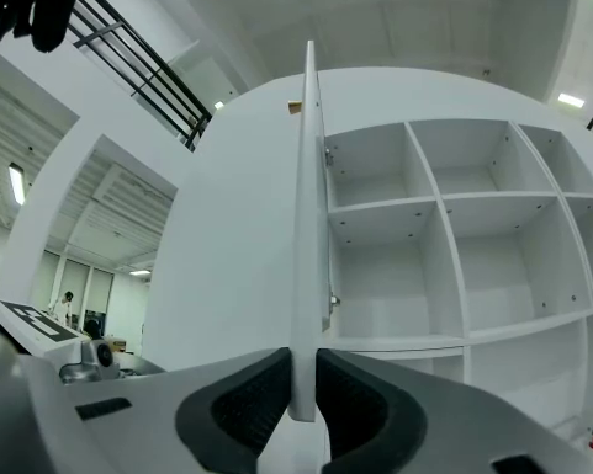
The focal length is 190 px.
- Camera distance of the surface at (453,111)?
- 29.8 inches
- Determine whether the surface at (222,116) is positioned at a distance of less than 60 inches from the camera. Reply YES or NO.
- NO
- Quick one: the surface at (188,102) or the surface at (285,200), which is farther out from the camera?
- The surface at (188,102)
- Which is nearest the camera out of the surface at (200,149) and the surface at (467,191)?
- The surface at (467,191)
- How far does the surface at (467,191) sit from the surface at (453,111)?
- 23.5 inches
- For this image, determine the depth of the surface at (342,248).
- 26.1 inches
